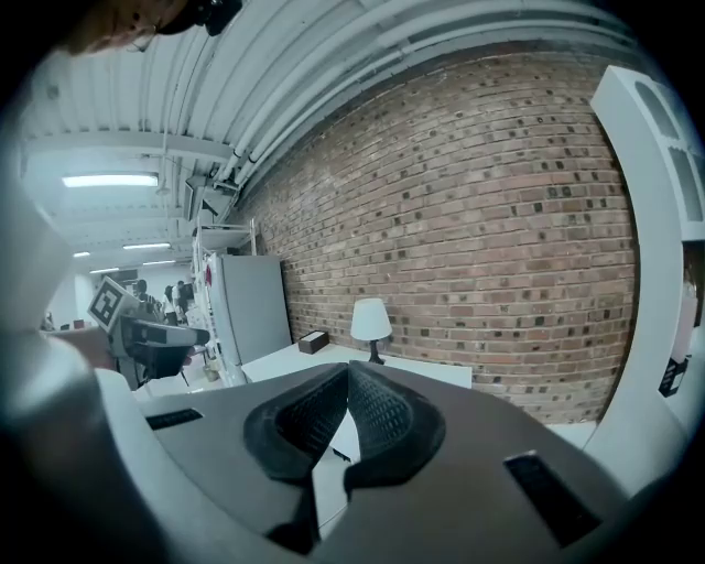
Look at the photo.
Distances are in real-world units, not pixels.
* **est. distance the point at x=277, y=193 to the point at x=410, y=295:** 1.575 m
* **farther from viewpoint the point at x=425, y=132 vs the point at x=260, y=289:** The point at x=260, y=289
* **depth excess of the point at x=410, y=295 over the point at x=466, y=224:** 0.194 m
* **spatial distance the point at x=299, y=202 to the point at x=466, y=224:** 1.222 m
